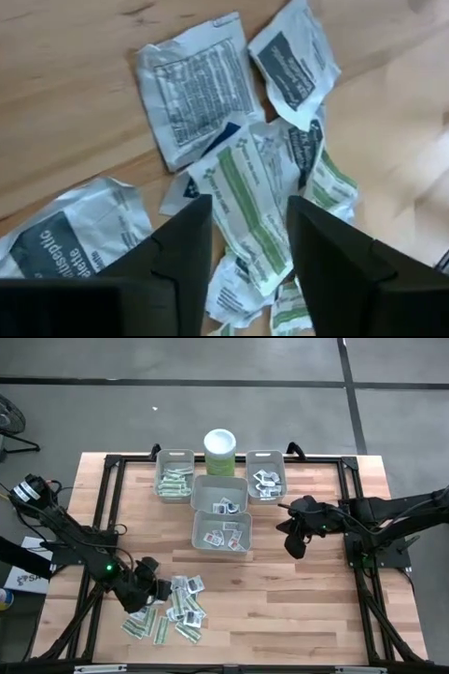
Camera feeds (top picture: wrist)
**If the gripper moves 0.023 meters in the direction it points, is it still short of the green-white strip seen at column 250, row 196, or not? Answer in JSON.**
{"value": true}

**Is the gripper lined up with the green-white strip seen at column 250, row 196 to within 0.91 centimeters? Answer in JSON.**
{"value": false}

